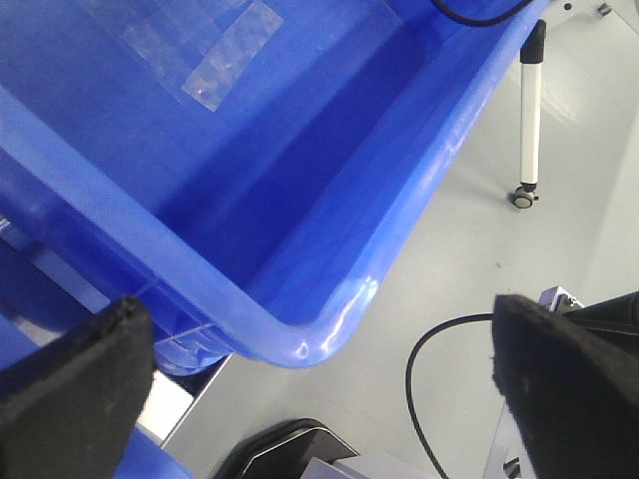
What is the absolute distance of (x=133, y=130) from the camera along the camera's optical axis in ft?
1.09

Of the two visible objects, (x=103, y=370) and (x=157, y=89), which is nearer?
(x=103, y=370)

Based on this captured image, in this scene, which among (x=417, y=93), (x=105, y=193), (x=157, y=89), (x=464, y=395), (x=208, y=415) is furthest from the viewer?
(x=464, y=395)

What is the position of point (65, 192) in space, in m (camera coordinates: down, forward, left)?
(-0.009, 0.159, 0.081)

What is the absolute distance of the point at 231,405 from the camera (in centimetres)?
97.6

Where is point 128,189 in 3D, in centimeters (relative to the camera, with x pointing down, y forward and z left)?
(-2.0, 31.9, 12.4)

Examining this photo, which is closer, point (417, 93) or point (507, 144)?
point (417, 93)

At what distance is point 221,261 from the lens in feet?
1.09

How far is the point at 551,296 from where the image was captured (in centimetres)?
49.4

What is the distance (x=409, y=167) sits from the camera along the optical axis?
0.25 metres

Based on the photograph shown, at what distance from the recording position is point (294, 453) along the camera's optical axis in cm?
85.1

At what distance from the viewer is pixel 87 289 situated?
28.2cm

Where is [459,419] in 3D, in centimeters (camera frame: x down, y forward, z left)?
(42.5, 105.3, -29.7)

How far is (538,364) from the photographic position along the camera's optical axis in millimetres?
94

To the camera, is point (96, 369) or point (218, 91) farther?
point (218, 91)

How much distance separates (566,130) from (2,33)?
1.75 m

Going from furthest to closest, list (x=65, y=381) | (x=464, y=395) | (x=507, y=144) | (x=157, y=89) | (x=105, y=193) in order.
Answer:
(x=507, y=144)
(x=464, y=395)
(x=157, y=89)
(x=105, y=193)
(x=65, y=381)

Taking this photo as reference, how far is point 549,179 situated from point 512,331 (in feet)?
5.37

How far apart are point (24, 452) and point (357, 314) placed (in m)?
0.14

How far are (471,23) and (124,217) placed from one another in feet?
1.29

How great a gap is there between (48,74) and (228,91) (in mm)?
120

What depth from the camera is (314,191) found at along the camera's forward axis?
387 mm

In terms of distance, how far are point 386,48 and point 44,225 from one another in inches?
15.20
